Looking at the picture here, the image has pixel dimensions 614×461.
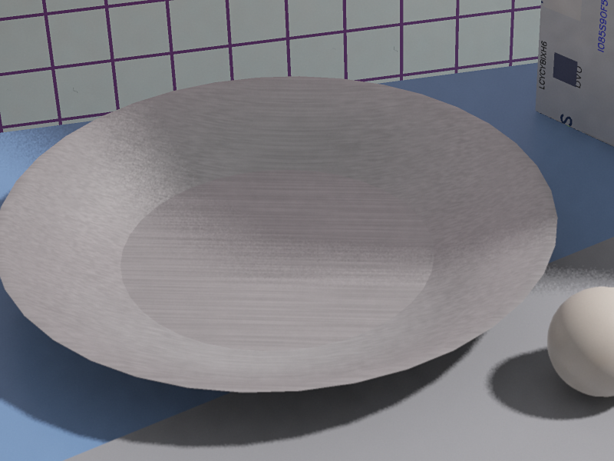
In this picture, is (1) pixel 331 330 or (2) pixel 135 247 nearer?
(1) pixel 331 330

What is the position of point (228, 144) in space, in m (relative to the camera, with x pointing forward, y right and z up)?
(0.645, -0.031, 0.034)

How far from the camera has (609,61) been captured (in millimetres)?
637

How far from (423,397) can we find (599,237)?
0.115 m

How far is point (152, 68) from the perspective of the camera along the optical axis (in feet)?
2.964

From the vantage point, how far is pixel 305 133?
25.48 inches

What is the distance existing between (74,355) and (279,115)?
0.147 m

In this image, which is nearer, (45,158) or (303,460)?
(303,460)

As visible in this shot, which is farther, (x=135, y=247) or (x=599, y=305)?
(x=135, y=247)

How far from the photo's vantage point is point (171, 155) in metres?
0.637

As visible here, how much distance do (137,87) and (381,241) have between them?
0.346m

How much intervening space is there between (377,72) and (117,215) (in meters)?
0.353

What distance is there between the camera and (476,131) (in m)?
0.626

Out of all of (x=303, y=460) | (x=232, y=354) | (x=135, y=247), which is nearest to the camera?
(x=303, y=460)

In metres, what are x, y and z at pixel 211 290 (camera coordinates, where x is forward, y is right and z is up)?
(0.574, -0.034, -0.021)

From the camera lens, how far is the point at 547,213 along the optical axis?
0.575 m

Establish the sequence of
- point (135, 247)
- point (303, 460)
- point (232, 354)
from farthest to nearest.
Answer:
1. point (135, 247)
2. point (232, 354)
3. point (303, 460)

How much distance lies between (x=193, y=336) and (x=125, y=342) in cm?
2.7

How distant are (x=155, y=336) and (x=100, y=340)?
0.024 metres

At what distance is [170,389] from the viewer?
1.769 ft

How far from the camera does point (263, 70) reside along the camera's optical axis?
0.918 meters

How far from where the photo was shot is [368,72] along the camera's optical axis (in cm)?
93.3

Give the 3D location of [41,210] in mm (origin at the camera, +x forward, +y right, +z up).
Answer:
(595, -97, 7)
